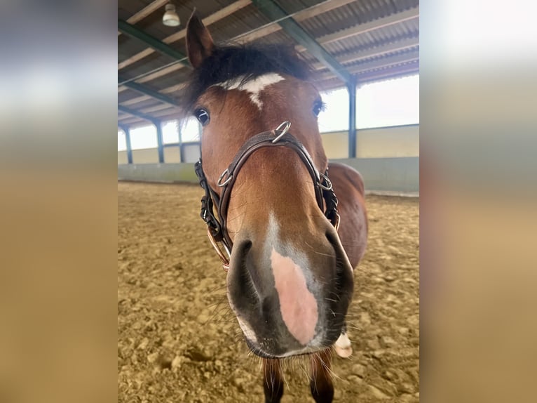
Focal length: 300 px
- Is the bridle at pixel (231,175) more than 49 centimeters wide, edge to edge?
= Nope
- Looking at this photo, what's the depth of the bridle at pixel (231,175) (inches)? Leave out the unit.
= 18.4
